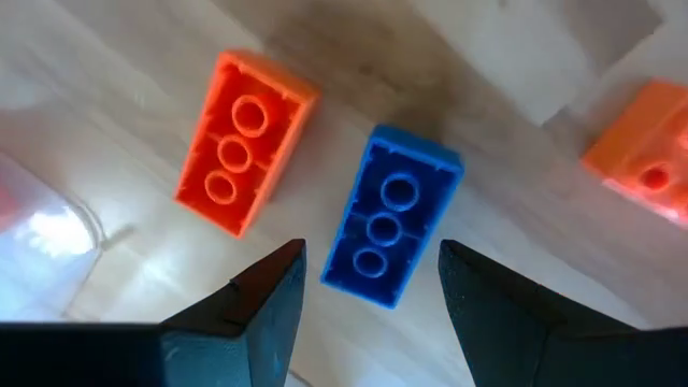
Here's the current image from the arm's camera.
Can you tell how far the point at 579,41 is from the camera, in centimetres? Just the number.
10.8

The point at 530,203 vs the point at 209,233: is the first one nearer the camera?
Yep

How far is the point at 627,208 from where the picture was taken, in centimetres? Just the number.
12.5

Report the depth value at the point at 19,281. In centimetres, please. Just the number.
22.3

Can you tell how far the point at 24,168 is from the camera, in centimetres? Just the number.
18.3

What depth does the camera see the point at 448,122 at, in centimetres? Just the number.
12.7

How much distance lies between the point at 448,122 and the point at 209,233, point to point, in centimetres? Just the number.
12.4

